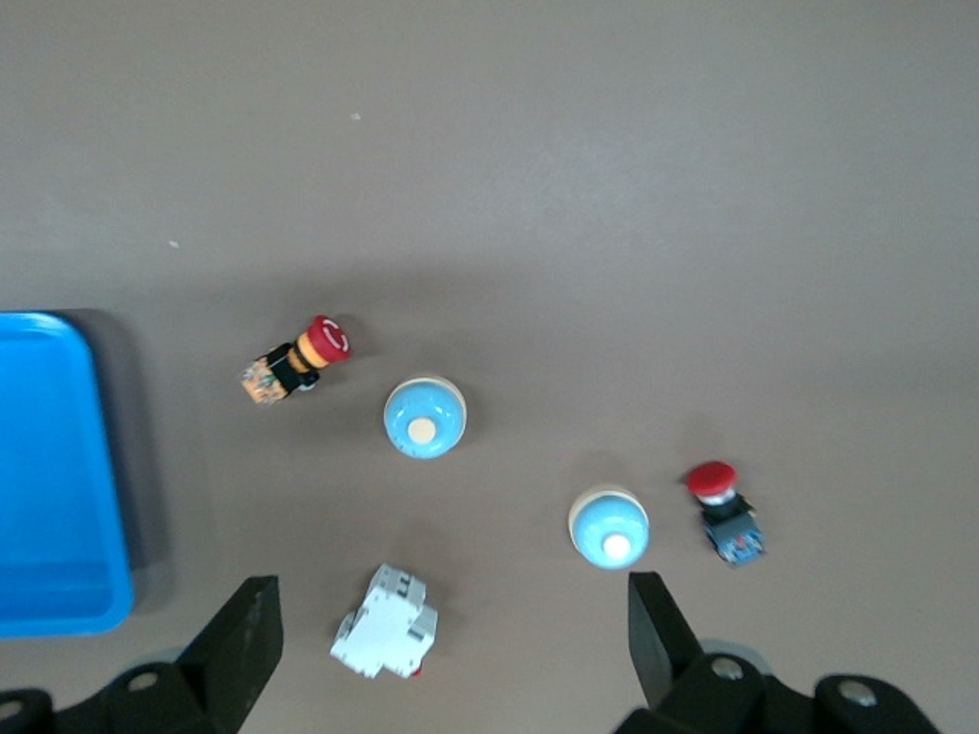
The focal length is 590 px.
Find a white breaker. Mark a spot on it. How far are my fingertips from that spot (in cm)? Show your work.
Where the fingertips would meet: pixel (454, 584), depth ≈ 16.4 cm
White breaker: pixel (386, 624), depth ≈ 47.5 cm
Forward = object depth - fingertip depth = 47.5 - 16.4 = 31.1 cm
Right of the fingertips ≈ -7.5 cm
Down from the fingertips ≈ 14.6 cm
Distance = √(forward² + right² + down²) = √(31.1² + (-7.5)² + 14.6²) = 35.2 cm
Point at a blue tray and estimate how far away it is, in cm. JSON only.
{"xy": [54, 476], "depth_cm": 48.1}
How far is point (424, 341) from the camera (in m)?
0.460
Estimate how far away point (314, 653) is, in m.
0.521
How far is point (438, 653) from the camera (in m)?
0.521
